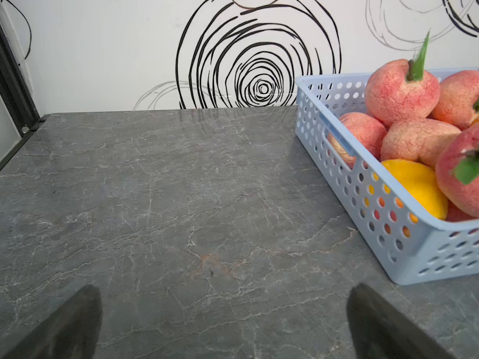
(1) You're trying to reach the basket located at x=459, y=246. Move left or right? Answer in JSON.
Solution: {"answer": "right"}
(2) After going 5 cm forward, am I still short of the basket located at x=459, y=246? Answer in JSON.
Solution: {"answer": true}
